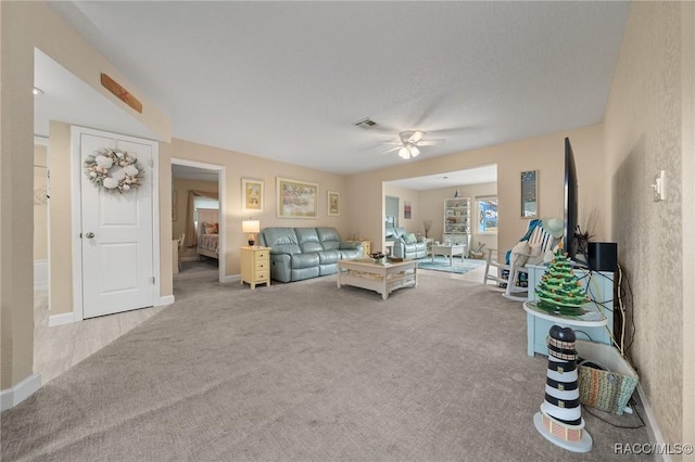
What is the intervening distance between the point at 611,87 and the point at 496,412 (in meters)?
3.28

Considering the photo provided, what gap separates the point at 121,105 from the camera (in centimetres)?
240

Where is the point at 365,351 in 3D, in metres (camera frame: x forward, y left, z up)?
(2.08, -0.15, -0.98)

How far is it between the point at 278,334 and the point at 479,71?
3.05m

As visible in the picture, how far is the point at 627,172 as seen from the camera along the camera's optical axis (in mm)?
1896

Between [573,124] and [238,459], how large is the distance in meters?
5.02

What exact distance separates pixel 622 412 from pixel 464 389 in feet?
2.57

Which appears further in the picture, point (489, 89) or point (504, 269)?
point (504, 269)

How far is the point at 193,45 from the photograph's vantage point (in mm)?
1989

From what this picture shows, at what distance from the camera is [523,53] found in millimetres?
2098

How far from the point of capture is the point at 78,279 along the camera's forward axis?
9.17 ft

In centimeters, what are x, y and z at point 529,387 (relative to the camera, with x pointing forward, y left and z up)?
(160, -114, -98)

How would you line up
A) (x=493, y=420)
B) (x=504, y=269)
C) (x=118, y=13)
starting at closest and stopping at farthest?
(x=493, y=420) → (x=118, y=13) → (x=504, y=269)

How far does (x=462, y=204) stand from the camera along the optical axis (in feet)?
27.3

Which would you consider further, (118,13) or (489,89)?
(489,89)

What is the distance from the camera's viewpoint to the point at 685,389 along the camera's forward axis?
936 mm

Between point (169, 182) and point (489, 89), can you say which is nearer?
point (489, 89)

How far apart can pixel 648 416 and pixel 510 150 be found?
159 inches

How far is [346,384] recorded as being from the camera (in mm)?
1646

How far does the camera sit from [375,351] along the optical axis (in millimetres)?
2074

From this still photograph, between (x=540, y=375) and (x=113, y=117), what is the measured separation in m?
4.31

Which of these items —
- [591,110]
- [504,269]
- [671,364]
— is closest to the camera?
[671,364]

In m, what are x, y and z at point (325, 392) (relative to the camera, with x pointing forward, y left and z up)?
(1.57, 0.14, -0.99)
